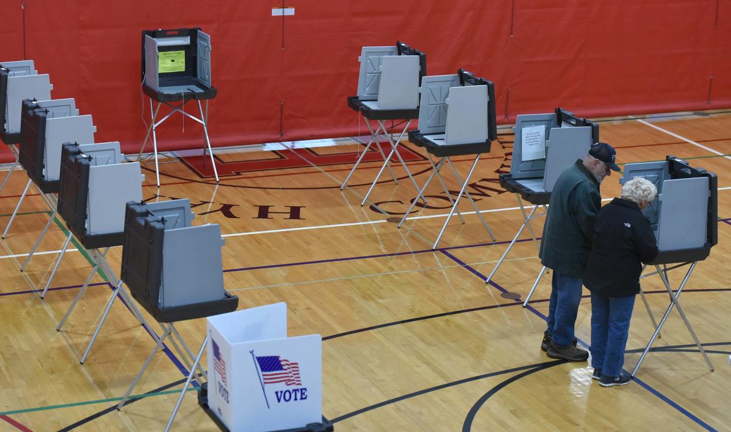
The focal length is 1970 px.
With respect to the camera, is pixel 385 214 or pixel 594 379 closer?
pixel 594 379

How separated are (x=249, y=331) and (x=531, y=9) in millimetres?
15533

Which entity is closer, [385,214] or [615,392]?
[615,392]

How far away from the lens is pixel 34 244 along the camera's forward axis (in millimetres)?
15841

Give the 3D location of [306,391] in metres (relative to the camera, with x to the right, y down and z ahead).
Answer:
(-0.26, 0.77, 8.66)

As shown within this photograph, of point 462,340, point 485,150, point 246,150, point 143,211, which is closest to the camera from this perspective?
point 143,211

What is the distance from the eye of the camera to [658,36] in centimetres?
2565

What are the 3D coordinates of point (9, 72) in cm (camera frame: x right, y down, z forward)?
(-300, -121, 1663)

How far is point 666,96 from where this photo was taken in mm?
26168

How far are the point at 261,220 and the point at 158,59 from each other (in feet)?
9.83

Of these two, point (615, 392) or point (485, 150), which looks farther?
point (485, 150)

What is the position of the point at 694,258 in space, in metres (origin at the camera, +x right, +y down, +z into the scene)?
(2.09, 0.27, 12.51)

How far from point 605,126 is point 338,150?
430 centimetres

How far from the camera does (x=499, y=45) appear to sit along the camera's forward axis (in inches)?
952

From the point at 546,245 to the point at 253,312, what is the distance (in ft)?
12.5

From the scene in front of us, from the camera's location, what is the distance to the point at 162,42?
20284 mm

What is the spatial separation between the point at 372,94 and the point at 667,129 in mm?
6642

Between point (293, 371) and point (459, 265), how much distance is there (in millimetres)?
7446

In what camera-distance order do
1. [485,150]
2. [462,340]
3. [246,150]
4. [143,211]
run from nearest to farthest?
[143,211] < [462,340] < [485,150] < [246,150]

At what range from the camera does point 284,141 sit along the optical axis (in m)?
22.8

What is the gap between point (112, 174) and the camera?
40.1ft

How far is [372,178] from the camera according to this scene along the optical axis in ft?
66.9

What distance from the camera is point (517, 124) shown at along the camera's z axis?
14.9m
